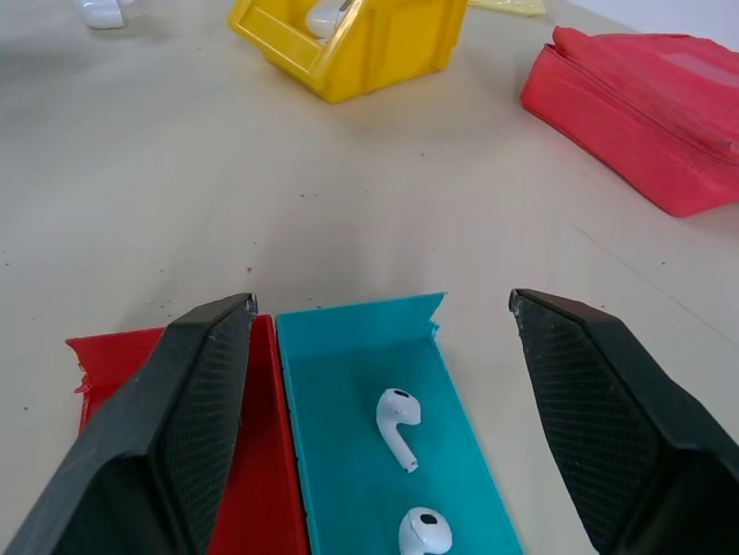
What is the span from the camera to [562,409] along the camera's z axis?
0.079 m

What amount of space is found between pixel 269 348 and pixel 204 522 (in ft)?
0.379

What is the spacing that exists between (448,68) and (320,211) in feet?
0.822

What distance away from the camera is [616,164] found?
0.350 m

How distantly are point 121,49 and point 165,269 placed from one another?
263mm

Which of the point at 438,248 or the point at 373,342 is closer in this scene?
the point at 373,342

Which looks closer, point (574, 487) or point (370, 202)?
point (574, 487)

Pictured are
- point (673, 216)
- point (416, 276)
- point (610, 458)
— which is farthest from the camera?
point (673, 216)

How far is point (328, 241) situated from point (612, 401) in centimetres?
20.8

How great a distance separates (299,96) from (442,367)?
10.34 inches

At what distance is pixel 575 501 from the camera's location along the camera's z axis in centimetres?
7.5

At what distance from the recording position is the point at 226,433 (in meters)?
0.079

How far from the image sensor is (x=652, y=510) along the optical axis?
6.0cm

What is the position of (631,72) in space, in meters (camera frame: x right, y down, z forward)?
(0.204, -0.158, 0.346)

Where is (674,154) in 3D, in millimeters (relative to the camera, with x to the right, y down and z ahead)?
(217, -87, 316)

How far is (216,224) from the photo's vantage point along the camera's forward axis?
0.259 m

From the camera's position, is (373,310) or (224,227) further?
(224,227)

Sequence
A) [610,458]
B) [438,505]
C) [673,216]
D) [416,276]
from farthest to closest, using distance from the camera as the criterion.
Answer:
[673,216]
[416,276]
[438,505]
[610,458]

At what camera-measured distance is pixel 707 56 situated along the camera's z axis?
1.401 ft

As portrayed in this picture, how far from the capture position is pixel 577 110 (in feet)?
1.203

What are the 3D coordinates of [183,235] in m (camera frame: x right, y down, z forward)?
(-0.100, -0.024, 0.250)

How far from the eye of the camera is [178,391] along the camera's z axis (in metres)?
0.063

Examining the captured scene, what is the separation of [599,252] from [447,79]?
23.0cm
